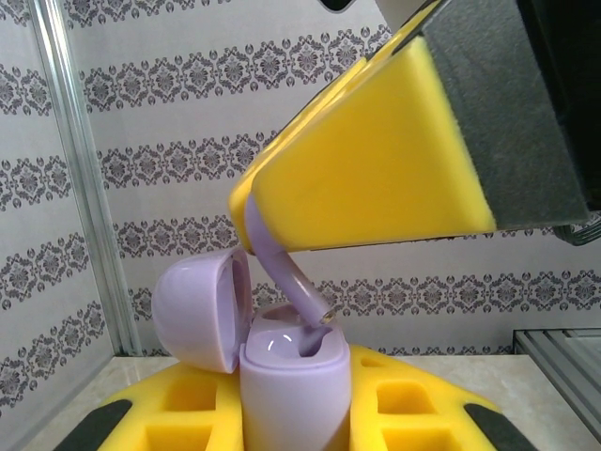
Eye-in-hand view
In the comparison between point (251, 23) and the open purple charging case seen at (296, 385), the closer to the camera is the open purple charging case seen at (296, 385).
The real-world distance between point (517, 334) and the open purple charging case seen at (296, 385) is approximately 69.2 cm.
The camera is separated from point (517, 334) by 61.7 cm.
Along the depth axis, point (449, 333) lies beyond point (279, 320) by 57.0 cm.
Along the camera's viewing axis, point (299, 253) is 64.9 cm out.
In this image, the depth of point (335, 23) is roughly 54.7 cm.
In camera coordinates, point (413, 379) has a depth of 6.9 cm.
